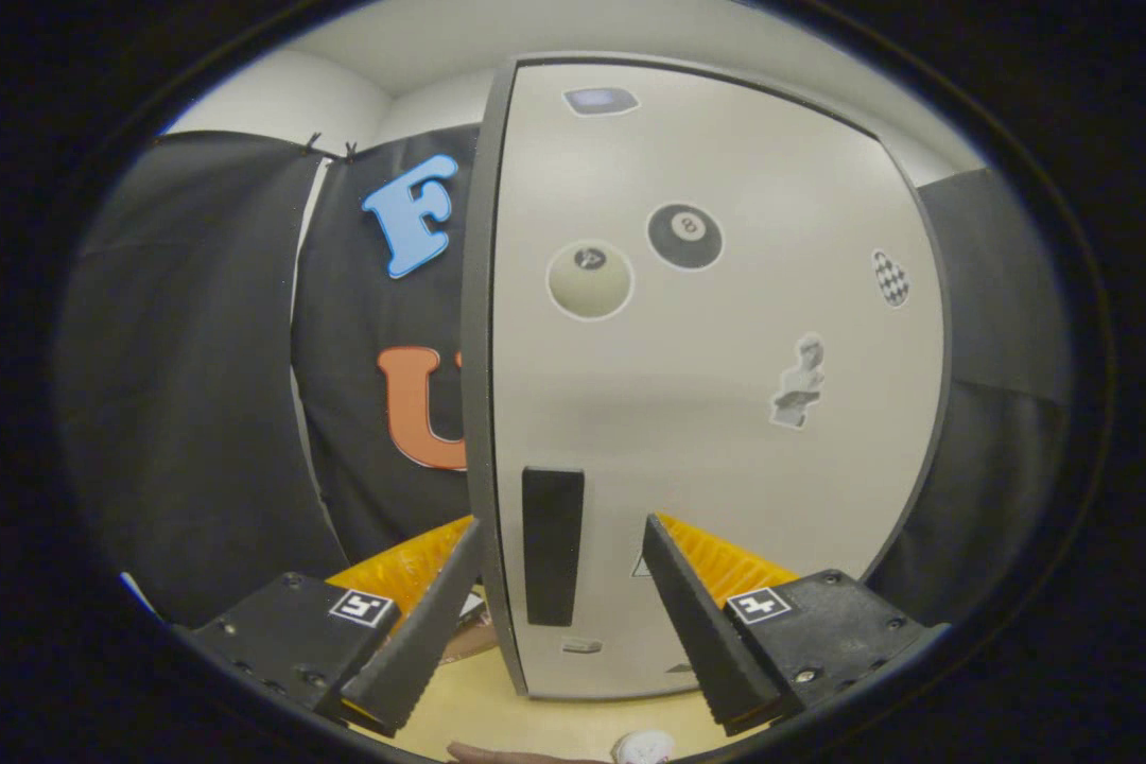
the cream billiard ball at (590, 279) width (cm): 5.0
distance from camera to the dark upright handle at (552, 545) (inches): 8.7
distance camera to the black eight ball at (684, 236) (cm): 17.5
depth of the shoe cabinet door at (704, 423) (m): 0.195
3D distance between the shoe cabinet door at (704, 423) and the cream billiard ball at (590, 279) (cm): 12.1
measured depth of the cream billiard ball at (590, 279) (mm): 187
